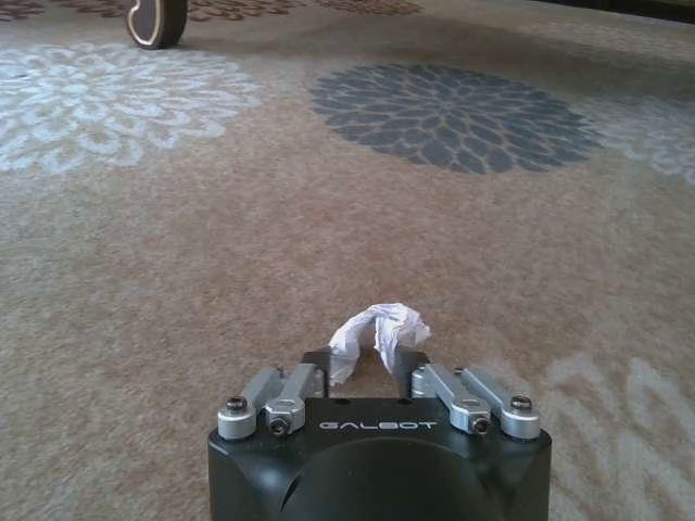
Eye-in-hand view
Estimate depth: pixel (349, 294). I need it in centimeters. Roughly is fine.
28 centimeters.
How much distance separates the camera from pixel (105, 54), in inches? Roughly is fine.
25 inches.
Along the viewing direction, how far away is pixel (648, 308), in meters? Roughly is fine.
0.29 meters.
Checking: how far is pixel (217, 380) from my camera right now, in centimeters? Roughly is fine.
23 centimeters.
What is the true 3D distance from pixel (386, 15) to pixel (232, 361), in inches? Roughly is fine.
40 inches.
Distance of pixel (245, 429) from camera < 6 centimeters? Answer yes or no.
No.
